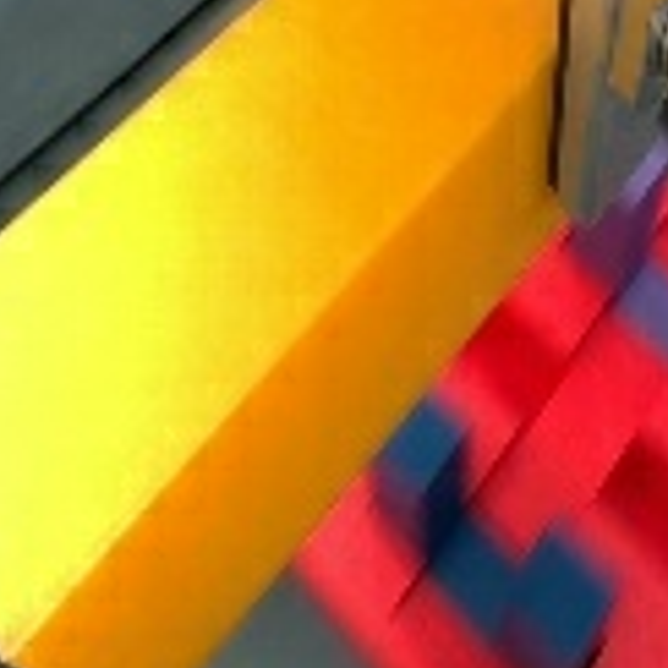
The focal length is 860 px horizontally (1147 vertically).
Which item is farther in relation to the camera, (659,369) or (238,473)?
(659,369)

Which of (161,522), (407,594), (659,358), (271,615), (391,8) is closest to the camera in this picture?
(161,522)

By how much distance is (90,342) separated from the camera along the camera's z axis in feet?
0.38

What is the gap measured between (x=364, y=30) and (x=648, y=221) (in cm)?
28.5

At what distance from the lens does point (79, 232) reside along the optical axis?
124 millimetres

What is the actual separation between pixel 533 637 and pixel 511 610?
0.033 feet

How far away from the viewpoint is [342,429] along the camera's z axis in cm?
13.2

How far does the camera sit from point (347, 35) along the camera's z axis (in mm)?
132

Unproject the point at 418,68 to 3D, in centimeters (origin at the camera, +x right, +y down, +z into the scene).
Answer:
(1.3, -3.0, 12.7)

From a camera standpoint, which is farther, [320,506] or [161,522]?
[320,506]

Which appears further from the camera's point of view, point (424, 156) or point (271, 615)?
point (271, 615)

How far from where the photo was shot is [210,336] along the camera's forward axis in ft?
0.37

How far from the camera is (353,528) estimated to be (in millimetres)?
373

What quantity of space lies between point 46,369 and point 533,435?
0.30m

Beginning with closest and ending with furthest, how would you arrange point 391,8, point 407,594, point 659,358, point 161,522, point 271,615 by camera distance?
point 161,522
point 391,8
point 407,594
point 659,358
point 271,615

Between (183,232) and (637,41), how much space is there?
6.6 centimetres

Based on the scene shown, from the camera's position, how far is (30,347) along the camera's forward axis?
118 mm

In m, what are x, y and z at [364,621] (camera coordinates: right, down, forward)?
(0.013, 0.088, 0.357)

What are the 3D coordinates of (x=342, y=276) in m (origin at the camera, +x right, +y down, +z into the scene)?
(0.001, -0.006, 0.114)

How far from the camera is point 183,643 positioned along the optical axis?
12.8 centimetres

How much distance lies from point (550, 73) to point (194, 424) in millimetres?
65

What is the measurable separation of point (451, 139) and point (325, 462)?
4.1 centimetres

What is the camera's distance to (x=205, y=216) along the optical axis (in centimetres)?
12.2
